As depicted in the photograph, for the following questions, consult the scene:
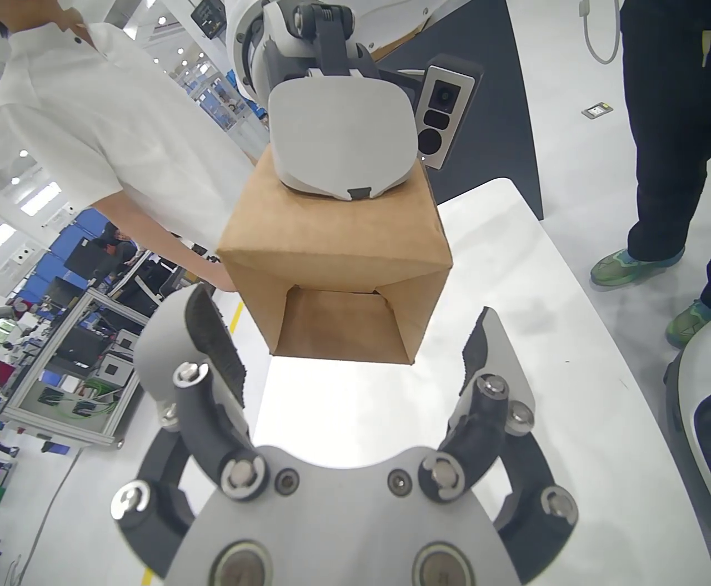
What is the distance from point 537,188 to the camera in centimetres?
106.0

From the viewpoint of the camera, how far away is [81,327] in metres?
2.76

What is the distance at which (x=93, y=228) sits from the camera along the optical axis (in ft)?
18.29

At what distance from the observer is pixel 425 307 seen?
11.4 centimetres

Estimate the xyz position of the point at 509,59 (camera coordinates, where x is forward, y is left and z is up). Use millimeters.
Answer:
(731, -482, 705)

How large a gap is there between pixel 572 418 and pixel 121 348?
3336 mm

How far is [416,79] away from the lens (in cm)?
17.1

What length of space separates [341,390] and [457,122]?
16.41 inches

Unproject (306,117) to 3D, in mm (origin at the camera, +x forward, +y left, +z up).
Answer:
(97, 15, 67)

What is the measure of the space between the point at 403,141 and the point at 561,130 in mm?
1992

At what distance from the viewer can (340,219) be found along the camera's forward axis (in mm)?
98

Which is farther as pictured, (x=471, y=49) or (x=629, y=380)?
(x=471, y=49)

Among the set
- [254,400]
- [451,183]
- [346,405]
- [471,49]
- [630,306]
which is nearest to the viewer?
[346,405]

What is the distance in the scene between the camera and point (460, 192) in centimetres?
110.1

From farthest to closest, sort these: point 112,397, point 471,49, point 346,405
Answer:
1. point 112,397
2. point 471,49
3. point 346,405

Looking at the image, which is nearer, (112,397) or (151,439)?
(151,439)

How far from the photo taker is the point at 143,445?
2.02 metres

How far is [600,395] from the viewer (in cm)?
26.9

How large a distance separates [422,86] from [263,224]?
15.4cm

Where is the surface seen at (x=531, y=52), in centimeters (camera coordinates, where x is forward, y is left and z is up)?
(208.9, -158.8, 210.7)

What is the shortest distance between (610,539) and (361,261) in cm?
34.7

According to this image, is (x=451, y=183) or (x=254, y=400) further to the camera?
(x=254, y=400)

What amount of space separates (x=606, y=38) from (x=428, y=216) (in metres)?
3.04
